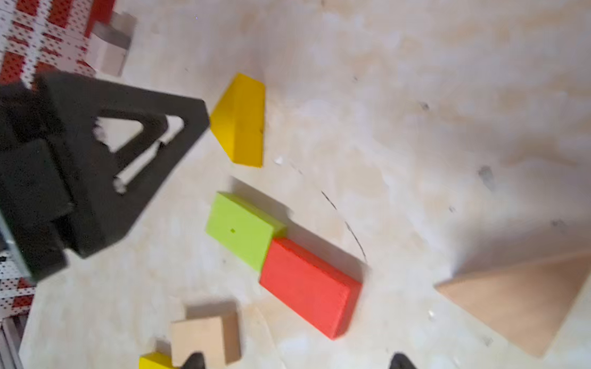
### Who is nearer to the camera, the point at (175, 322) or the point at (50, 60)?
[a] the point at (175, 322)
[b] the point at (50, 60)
[a]

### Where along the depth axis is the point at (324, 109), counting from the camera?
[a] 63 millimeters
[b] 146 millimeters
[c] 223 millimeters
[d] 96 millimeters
[c]

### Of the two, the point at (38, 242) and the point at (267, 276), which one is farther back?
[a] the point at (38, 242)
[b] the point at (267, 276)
[b]

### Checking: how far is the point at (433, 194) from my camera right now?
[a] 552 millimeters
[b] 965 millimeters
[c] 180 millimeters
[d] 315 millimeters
[c]

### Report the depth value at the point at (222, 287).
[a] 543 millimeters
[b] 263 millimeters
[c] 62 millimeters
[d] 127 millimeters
[b]

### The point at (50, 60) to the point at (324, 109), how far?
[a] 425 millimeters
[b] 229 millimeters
[a]

